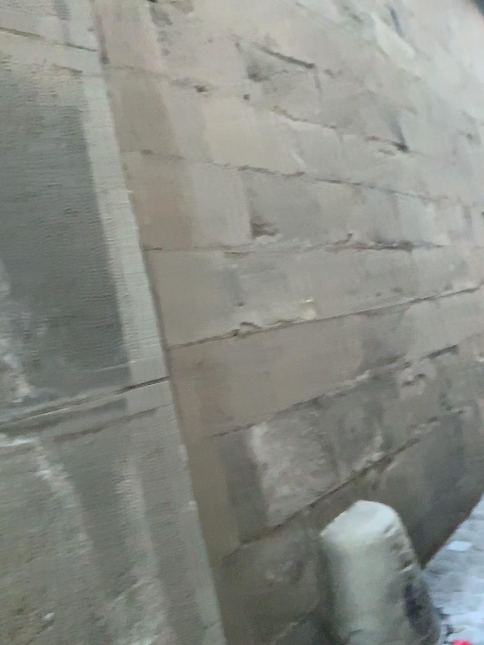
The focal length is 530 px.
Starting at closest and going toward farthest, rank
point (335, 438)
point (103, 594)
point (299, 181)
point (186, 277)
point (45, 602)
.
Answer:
point (45, 602) < point (103, 594) < point (186, 277) < point (335, 438) < point (299, 181)

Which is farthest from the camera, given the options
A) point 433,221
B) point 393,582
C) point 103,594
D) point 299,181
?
point 433,221

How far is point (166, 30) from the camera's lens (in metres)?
1.80

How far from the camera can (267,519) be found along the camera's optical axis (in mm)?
1708

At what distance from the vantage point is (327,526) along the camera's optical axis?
1897mm

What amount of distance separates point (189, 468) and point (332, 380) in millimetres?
862

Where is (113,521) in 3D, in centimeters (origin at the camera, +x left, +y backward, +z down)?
(29, -123, 47)

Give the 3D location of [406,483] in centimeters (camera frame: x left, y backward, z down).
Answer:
(-72, -232, 73)

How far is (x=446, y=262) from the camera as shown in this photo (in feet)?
10.4

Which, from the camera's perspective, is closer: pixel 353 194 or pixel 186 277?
pixel 186 277

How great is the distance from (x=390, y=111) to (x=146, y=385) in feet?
7.72

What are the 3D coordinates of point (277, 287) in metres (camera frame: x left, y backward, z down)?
(-0.13, -1.95, -0.10)

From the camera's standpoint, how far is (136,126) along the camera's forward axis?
1.62 meters

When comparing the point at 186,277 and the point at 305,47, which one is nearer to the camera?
the point at 186,277

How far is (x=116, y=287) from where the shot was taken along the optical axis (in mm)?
1329

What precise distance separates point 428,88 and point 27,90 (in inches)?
124

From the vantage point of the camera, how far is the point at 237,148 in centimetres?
195

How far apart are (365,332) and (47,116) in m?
1.55

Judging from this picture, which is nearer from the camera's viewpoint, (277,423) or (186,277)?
(186,277)

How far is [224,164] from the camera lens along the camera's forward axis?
1.88m

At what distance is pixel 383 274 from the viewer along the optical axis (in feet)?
8.29

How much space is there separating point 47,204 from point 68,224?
63mm

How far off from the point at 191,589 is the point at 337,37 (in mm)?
2544
